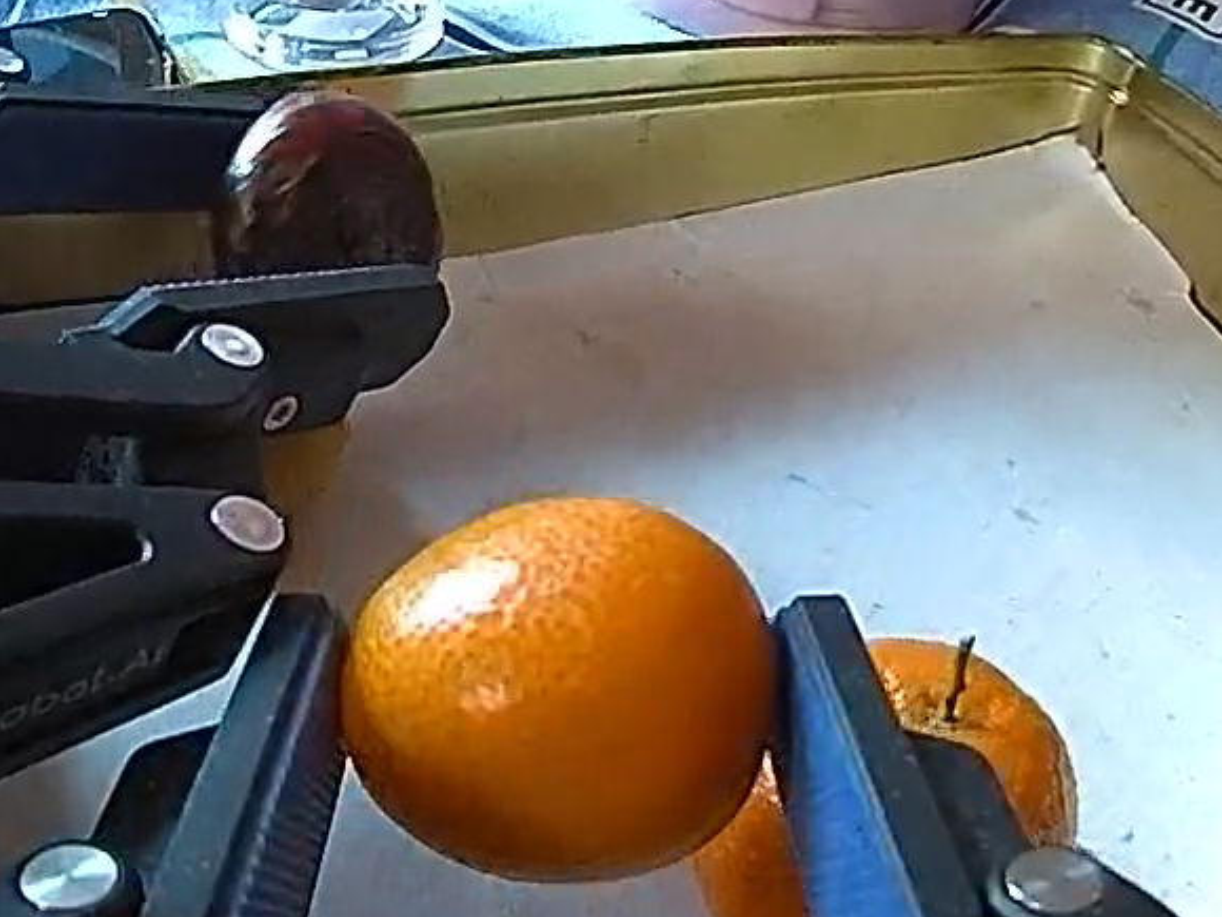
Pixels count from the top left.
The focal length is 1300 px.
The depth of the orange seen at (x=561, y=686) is 10.1 cm.
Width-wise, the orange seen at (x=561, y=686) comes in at 3.7 cm.
